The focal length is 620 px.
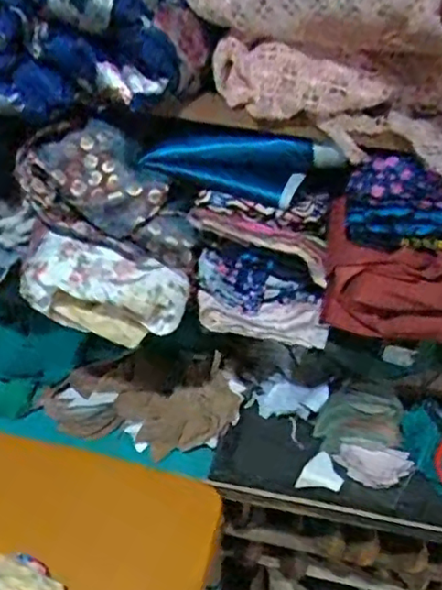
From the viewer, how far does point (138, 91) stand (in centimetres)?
72.3

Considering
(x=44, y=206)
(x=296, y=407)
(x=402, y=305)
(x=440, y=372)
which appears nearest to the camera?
(x=402, y=305)

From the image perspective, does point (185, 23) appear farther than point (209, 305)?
No

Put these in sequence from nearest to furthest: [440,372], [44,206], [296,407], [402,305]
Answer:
[402,305] → [44,206] → [296,407] → [440,372]

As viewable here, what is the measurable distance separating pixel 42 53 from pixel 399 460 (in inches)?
27.83

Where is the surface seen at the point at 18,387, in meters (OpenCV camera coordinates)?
(-0.347, 0.160, 1.062)

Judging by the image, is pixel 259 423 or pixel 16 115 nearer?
pixel 16 115

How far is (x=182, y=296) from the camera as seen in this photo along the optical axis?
804 mm

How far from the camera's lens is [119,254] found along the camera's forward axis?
804mm

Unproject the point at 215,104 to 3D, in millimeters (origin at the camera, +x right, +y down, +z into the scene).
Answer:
(-6, -210, 749)

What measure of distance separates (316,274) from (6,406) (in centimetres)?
58.6

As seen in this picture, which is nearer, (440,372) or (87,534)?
(87,534)

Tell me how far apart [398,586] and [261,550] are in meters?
0.301

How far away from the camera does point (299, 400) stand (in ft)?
3.292

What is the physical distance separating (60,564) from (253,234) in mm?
469

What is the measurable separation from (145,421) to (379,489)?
0.380 meters

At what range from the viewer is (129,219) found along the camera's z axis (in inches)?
30.67

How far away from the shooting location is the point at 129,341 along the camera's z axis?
2.799 feet

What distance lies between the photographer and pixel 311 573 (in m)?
1.237

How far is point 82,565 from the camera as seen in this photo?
0.721 meters

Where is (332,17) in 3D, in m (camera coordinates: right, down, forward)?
(0.108, -0.262, 0.652)

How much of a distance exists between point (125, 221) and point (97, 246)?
0.055m

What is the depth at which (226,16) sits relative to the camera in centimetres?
71.8
